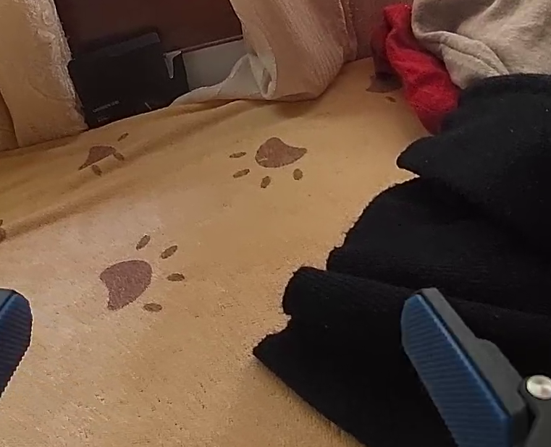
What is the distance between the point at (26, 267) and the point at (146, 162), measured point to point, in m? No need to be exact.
~0.14 m
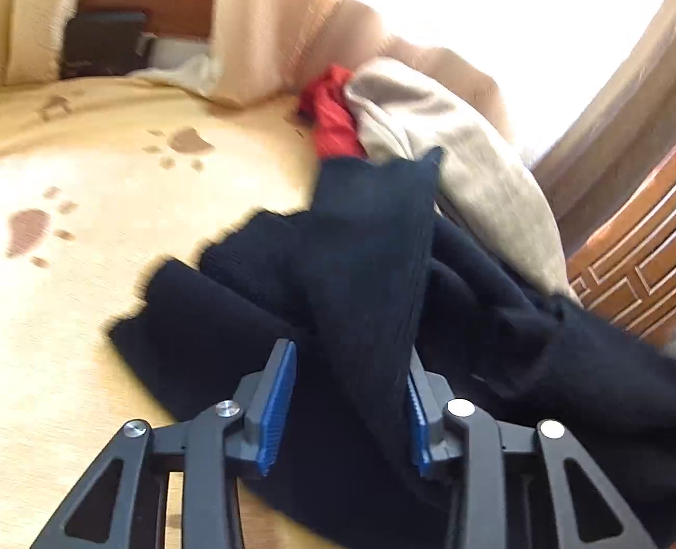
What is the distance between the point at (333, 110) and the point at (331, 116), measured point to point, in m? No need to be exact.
~0.01 m
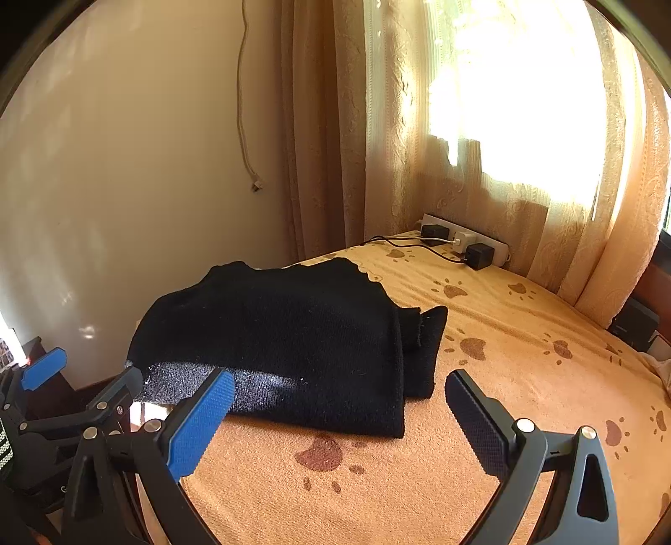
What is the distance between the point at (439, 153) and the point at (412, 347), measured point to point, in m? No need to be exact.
~0.53 m
